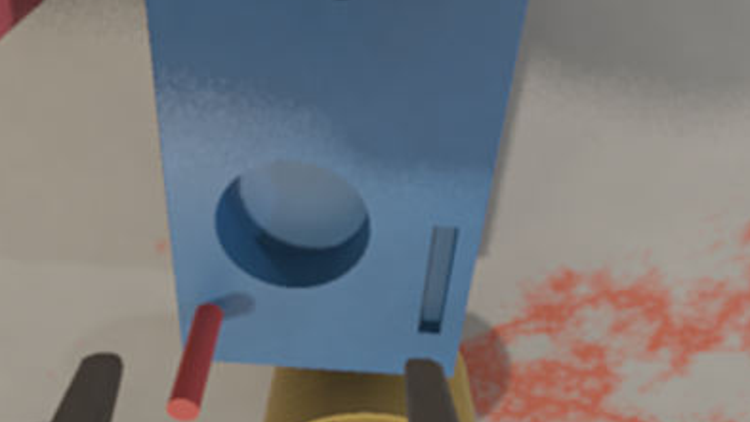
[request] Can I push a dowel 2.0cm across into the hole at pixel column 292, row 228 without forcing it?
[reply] Yes.
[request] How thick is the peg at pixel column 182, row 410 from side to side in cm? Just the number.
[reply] 0.9
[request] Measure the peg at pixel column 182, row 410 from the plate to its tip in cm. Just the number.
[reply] 3.7
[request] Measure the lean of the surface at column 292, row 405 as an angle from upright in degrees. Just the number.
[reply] 1
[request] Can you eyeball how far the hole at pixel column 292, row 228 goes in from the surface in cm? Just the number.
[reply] 1.7
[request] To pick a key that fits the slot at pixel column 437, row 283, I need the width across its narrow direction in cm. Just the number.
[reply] 0.7
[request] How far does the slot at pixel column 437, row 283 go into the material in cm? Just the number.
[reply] 0.5
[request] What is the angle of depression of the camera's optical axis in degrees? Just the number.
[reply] 56
